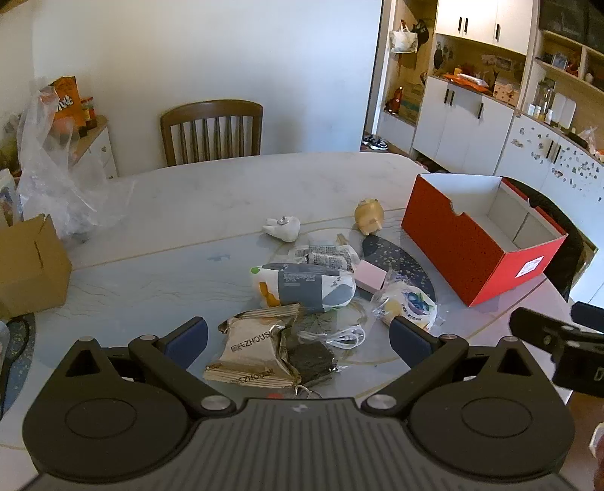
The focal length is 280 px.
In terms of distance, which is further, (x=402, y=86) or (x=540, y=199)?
(x=402, y=86)

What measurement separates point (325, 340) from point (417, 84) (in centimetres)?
287.3

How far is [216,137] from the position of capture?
1169 millimetres

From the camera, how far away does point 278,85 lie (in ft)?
3.67

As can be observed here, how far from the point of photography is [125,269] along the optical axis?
365 millimetres

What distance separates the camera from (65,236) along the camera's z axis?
1.158 feet

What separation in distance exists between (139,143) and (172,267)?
995 millimetres

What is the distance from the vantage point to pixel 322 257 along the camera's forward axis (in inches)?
15.34

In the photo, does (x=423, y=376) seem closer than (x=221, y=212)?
Yes

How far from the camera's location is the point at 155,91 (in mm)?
929

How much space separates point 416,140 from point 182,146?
2.27 m

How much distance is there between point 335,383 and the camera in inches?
10.82

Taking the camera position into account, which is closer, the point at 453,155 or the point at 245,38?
the point at 245,38

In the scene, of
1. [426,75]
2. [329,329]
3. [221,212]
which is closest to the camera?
[329,329]

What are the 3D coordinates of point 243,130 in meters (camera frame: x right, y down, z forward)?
(-0.250, -0.555, 1.173)

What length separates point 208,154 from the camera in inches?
47.12

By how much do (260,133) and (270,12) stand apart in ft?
1.88

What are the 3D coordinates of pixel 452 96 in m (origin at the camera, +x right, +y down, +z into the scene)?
(1.322, -1.352, 1.906)

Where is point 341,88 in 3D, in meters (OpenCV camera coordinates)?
(0.211, -0.818, 1.228)

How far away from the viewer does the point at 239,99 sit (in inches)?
43.49

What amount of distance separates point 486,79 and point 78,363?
2870mm

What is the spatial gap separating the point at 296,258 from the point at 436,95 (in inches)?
99.48

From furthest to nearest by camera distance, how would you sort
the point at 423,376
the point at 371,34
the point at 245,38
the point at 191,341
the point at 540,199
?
1. the point at 371,34
2. the point at 245,38
3. the point at 540,199
4. the point at 191,341
5. the point at 423,376
